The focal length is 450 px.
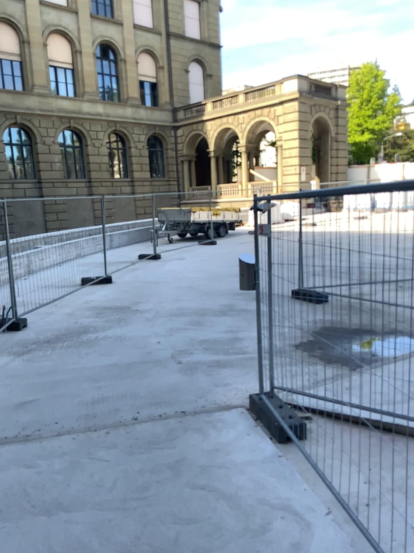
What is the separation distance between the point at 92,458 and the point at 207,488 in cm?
98

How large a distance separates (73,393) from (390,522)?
3.25m

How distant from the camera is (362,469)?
10.6 feet

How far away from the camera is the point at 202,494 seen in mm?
2777

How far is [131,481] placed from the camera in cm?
299

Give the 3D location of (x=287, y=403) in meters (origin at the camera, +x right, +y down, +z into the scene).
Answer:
(0.76, 1.26, 4.28)

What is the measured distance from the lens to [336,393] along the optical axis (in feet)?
14.4

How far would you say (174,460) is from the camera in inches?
128

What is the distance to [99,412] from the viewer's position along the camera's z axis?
424 centimetres

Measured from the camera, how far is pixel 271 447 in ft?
11.2

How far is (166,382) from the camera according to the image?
197 inches

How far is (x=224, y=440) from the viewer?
354 cm

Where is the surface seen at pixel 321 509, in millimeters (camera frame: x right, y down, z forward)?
(646, 1339, 2543)

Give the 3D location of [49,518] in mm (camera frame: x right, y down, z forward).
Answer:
(-906, 1434, 2629)
